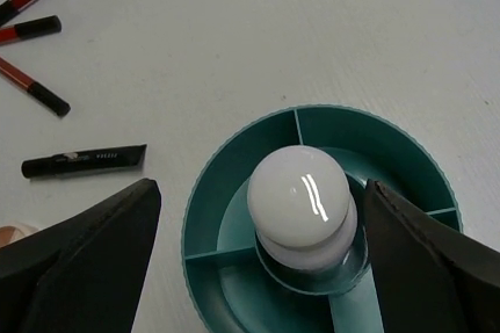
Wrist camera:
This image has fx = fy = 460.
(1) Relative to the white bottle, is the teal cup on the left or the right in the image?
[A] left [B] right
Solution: A
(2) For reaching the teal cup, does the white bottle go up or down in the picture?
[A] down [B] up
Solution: A
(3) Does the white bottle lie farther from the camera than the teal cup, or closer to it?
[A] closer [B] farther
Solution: A
